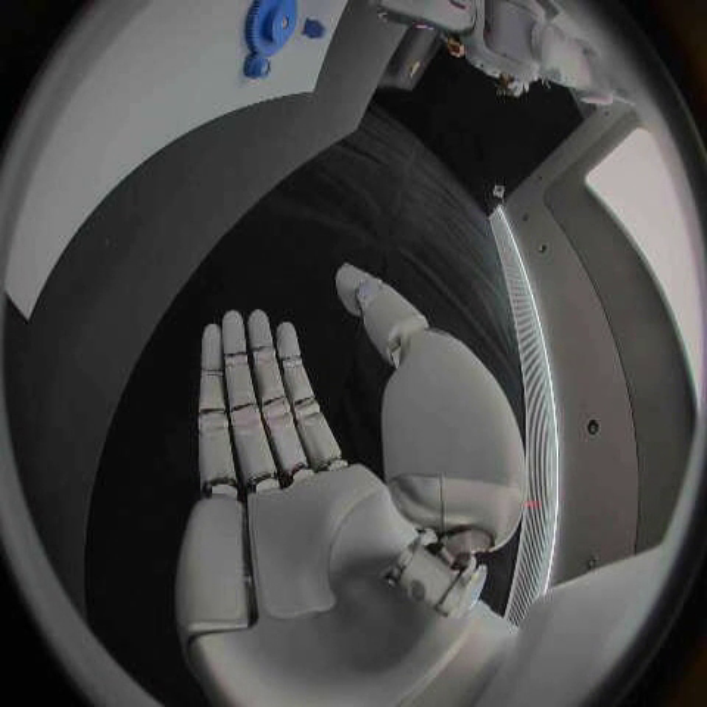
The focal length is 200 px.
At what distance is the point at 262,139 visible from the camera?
0.194 m

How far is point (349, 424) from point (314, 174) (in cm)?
87.6

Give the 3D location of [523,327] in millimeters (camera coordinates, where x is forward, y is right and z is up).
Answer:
(1329, 1531, 174)

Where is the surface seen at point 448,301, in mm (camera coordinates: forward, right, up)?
(895, 494, 203)

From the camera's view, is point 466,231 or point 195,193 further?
point 466,231

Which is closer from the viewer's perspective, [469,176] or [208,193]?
[208,193]

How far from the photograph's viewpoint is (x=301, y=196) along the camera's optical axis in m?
0.703

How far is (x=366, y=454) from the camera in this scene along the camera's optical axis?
1.673ft

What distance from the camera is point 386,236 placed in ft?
2.762

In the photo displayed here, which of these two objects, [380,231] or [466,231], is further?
[466,231]

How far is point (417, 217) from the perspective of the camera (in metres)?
1.037

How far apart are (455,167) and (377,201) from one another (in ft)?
6.695

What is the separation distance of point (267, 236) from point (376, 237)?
18.05 inches

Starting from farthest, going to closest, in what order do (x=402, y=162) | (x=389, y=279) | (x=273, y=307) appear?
1. (x=402, y=162)
2. (x=389, y=279)
3. (x=273, y=307)

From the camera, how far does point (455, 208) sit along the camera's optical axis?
144.7cm

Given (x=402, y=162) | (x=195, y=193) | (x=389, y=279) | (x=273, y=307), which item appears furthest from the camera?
(x=402, y=162)

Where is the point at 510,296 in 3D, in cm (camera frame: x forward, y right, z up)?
(149.4, 154.5, 42.6)

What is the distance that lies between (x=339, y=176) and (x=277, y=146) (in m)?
0.767

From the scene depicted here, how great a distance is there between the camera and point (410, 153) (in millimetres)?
1427

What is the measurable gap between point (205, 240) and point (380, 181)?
111.5 centimetres

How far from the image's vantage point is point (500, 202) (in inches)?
83.42

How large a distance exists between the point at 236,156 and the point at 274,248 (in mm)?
431

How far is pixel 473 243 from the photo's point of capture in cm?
136.7
